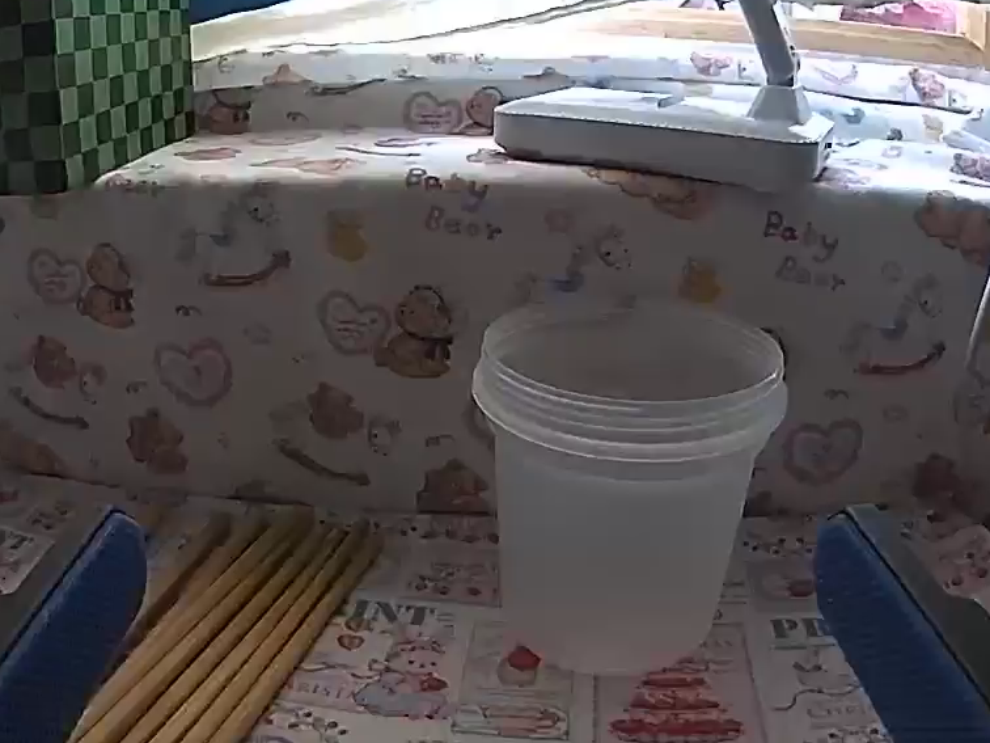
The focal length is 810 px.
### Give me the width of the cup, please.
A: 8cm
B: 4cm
A

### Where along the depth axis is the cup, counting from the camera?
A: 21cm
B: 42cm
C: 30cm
A

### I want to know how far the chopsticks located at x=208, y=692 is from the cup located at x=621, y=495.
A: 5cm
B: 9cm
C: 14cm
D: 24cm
C

